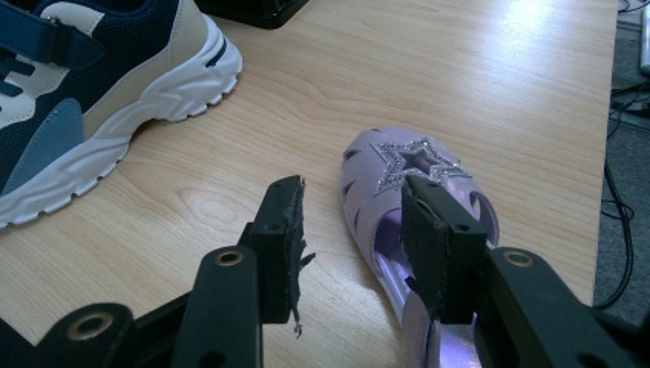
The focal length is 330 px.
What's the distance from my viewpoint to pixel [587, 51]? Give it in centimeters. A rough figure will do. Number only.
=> 28
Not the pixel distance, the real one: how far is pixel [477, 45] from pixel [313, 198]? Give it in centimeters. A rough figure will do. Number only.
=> 21
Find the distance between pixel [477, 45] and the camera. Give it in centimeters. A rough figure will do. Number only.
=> 29
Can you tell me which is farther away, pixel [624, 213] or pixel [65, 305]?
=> pixel [624, 213]
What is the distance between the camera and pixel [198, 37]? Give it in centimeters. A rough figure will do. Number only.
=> 23
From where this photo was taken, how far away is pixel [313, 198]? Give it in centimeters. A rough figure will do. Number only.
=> 21
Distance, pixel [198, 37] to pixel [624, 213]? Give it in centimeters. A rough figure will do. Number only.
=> 108
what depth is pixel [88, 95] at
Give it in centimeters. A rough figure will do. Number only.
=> 19
